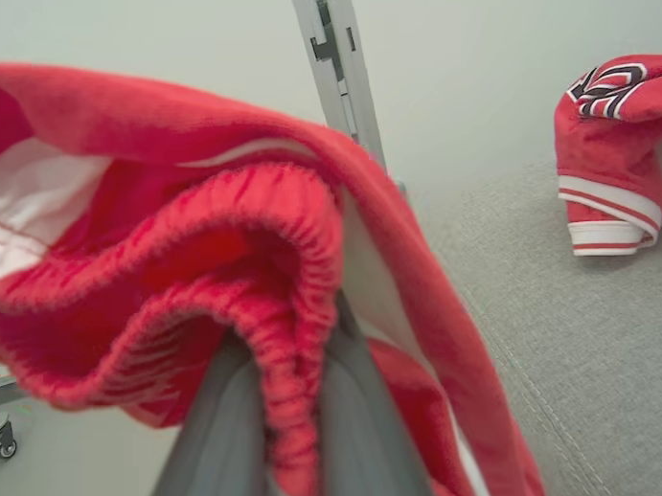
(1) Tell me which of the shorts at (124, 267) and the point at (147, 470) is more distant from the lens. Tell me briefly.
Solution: the point at (147, 470)
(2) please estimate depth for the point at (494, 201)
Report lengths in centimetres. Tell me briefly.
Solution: It's about 44.9 cm away.
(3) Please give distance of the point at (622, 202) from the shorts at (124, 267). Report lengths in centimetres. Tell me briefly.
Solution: Looks like 31.7 cm.
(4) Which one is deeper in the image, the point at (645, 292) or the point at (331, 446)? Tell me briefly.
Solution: The point at (645, 292) is more distant.
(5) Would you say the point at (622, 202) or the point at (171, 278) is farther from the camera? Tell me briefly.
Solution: The point at (622, 202), I'd say.
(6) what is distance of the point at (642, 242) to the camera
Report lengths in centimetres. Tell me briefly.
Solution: It's 32.5 cm away.
